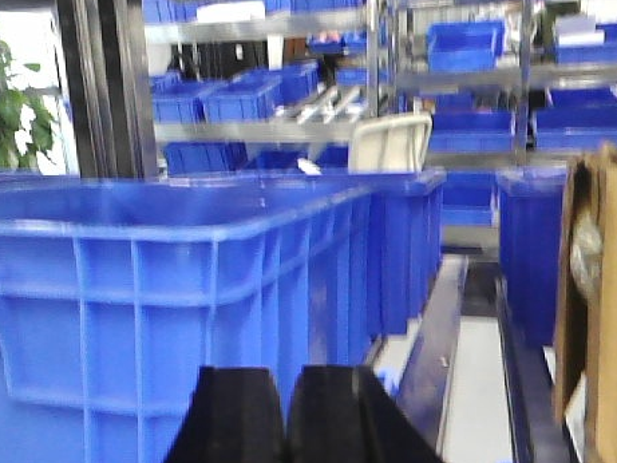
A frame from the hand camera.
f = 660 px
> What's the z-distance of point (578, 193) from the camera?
approximately 35.0 cm
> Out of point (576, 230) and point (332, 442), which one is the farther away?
point (576, 230)
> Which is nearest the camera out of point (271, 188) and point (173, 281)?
point (173, 281)
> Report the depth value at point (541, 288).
approximately 64.4 cm
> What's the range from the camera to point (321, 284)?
approximately 44.8 cm
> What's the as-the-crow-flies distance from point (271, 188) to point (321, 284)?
approximately 24.0 cm
